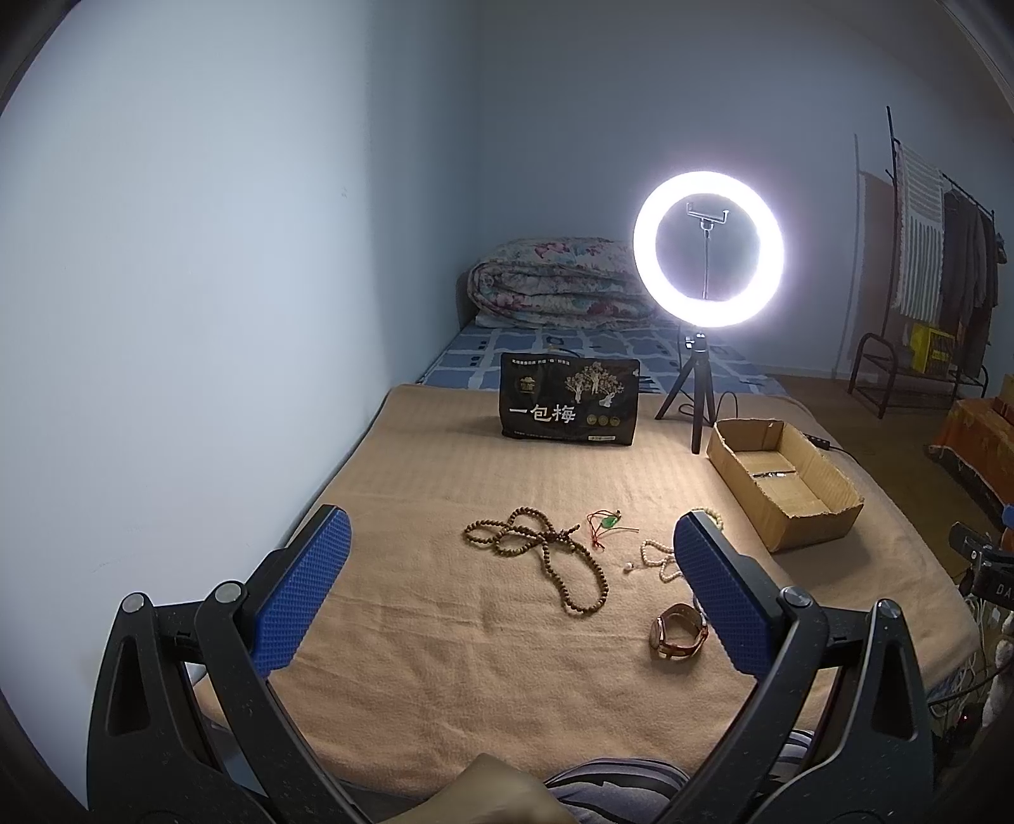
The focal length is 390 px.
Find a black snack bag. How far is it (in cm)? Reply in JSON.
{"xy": [554, 396], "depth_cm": 65.6}
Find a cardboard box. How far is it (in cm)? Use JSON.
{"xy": [804, 504], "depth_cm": 45.4}
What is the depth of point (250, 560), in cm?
37.2
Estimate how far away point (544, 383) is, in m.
0.655
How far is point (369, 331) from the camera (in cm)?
71.1
